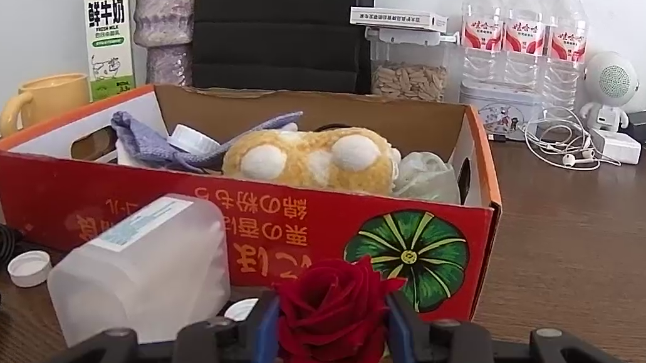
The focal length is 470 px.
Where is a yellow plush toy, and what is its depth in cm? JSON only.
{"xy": [307, 159], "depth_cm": 25.5}
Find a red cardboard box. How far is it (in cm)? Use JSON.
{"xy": [270, 236], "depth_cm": 23.0}
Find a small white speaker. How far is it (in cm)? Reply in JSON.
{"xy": [610, 90], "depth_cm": 56.6}
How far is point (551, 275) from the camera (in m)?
0.278
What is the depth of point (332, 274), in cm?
13.6
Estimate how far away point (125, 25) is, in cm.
63.8
